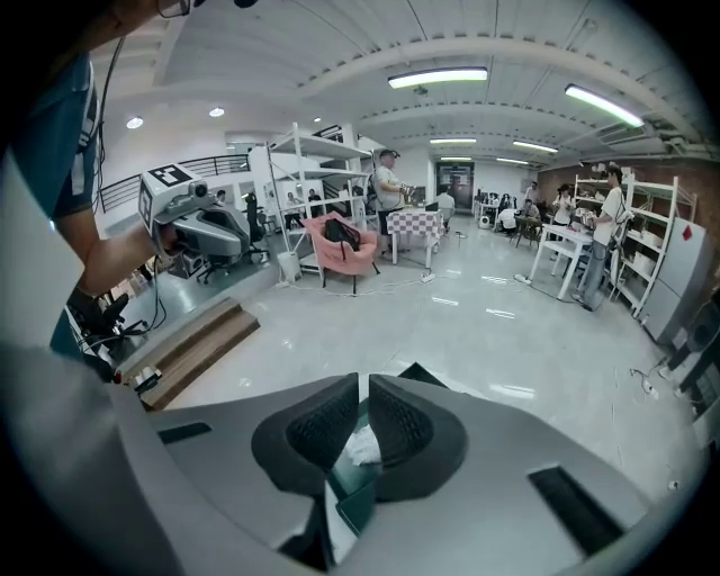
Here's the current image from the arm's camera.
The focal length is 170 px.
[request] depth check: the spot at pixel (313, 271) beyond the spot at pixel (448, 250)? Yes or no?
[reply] No.
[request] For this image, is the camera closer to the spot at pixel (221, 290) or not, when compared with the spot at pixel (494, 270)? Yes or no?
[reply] Yes.
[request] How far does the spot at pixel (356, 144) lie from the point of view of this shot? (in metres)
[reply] 4.34 m.
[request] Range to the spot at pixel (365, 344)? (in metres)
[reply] 1.79 m.
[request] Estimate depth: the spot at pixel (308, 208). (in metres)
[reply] 2.69 m.
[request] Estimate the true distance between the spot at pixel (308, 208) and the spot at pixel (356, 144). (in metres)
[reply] 3.67 m.
